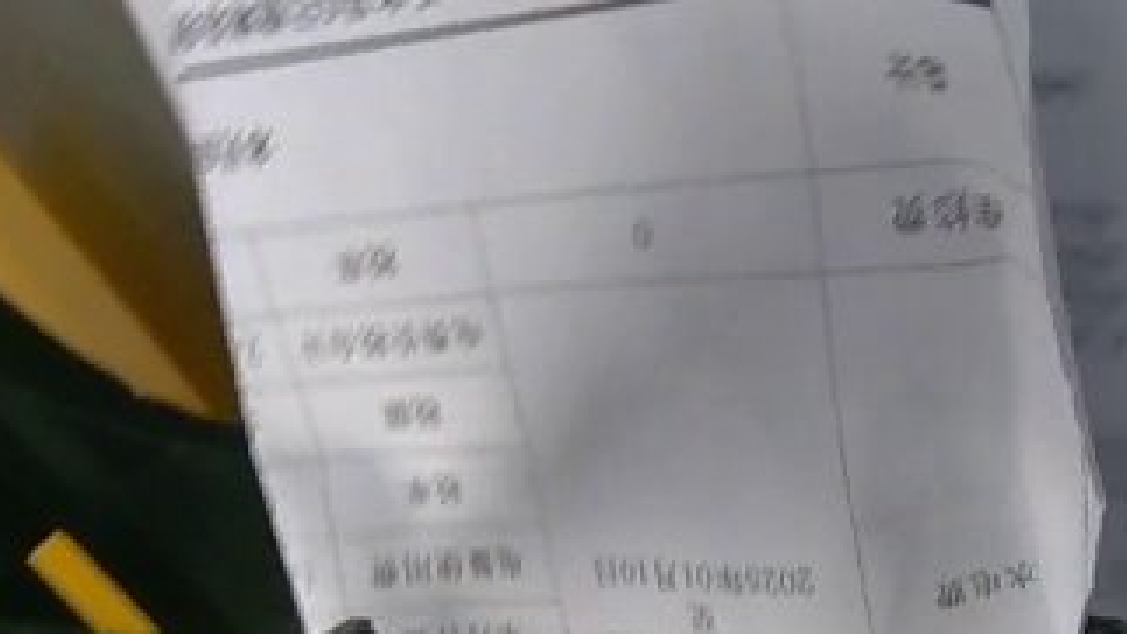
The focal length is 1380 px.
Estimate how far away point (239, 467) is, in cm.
24.6
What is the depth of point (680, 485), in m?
0.14
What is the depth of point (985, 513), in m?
0.14
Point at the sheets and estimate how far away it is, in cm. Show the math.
Location: (698, 481)
Endpoints: (279, 542), (1054, 257)
Apparent size = √((1054 − 279)² + (542 − 257)²) = 826 px
Real size ≈ 9.4 cm
Distance from the camera = focal length × real size ÷ apparent size = 1380 × 9.4 ÷ 826 = 15.7 cm
